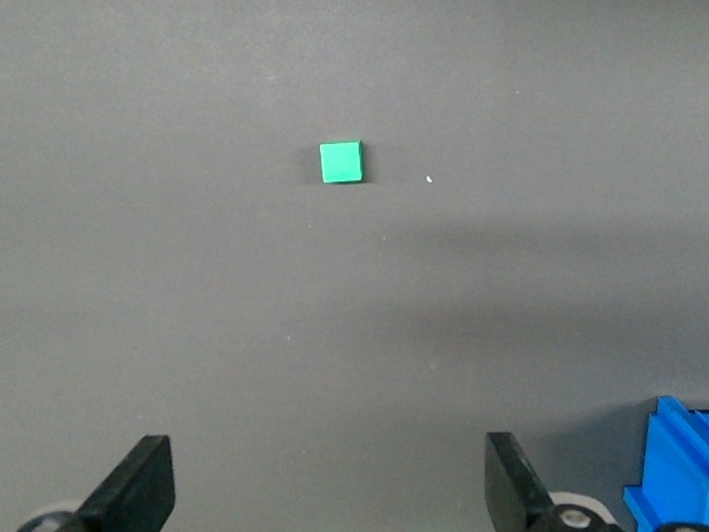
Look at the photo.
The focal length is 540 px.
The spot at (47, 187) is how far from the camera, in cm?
54.9 centimetres
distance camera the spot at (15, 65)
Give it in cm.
51.9 centimetres
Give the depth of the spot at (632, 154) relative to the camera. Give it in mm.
505 millimetres
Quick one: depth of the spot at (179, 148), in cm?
53.2 centimetres
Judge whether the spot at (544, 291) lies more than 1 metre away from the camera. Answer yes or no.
no
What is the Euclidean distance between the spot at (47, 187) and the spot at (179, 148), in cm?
14.5 centimetres
